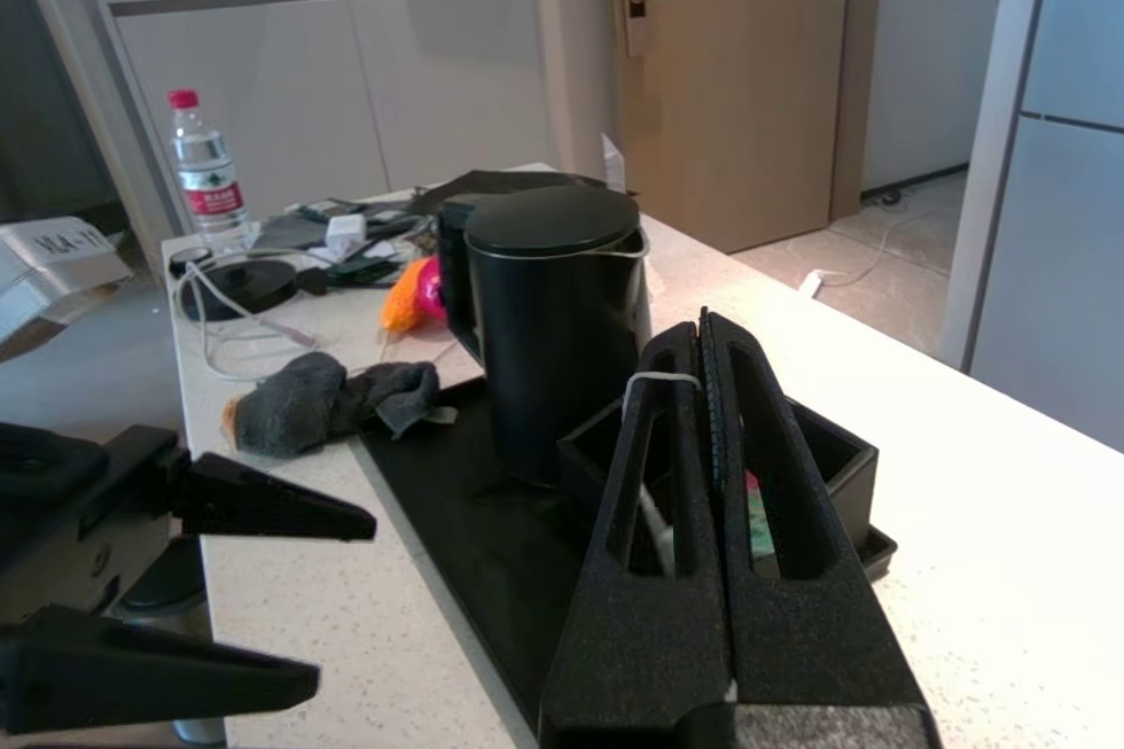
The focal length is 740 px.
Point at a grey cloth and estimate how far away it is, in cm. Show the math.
Location: (307, 407)
Edge pixels: (232, 418), (437, 379)
Span in the image = sqrt((437 - 232)**2 + (418 - 379)**2) = 209 px
Real span ~ 16.3 cm
Distance = focal length * real span / span in the image = 740 * 16.3 / 209 = 57.7 cm
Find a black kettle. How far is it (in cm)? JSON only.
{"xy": [541, 247], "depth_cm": 45.4}
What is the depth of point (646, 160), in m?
2.68
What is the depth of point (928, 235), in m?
2.89
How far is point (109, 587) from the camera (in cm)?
24.0
